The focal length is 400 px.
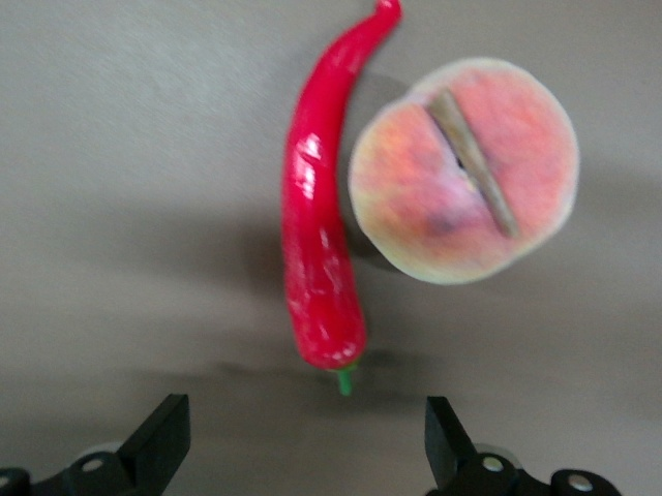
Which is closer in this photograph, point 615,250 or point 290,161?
point 290,161

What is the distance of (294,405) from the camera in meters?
0.198

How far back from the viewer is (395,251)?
0.136 meters

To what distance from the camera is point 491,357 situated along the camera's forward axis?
0.714ft

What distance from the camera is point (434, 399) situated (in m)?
0.144

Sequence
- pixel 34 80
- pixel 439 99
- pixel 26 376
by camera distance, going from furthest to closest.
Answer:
pixel 26 376 → pixel 34 80 → pixel 439 99

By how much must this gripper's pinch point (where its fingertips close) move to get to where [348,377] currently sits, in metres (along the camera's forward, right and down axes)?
(0.027, 0.017, -0.002)

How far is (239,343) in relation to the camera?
18.4 centimetres

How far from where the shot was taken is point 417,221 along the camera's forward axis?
0.421ft

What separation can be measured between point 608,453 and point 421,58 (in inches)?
10.38

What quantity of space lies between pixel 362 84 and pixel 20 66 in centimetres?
13.1

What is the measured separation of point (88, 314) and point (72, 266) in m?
0.022

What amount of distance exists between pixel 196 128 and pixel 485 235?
12.0 cm

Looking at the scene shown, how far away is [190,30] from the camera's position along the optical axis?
0.156 m

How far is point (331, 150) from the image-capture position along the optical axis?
0.155m

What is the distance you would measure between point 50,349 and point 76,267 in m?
0.039

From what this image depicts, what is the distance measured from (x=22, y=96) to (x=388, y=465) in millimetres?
241

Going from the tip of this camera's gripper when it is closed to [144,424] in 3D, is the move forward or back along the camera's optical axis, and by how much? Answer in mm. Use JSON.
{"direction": "back", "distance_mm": 40}

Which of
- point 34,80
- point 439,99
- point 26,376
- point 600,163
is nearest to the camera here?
point 439,99

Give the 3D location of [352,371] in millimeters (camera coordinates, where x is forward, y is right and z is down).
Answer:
(200, 9, 60)

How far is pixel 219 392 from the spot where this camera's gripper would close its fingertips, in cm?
5.0

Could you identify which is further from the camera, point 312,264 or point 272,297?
point 272,297

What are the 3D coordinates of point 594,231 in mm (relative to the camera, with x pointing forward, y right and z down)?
(212, 139, -11)

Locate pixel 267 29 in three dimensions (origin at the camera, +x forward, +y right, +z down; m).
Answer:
(0.161, -0.027, -0.090)

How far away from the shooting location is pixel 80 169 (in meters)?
0.159

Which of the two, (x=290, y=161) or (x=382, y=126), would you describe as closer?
(x=382, y=126)

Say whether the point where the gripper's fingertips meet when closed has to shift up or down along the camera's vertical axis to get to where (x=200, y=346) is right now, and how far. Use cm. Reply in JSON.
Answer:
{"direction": "up", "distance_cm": 1.9}
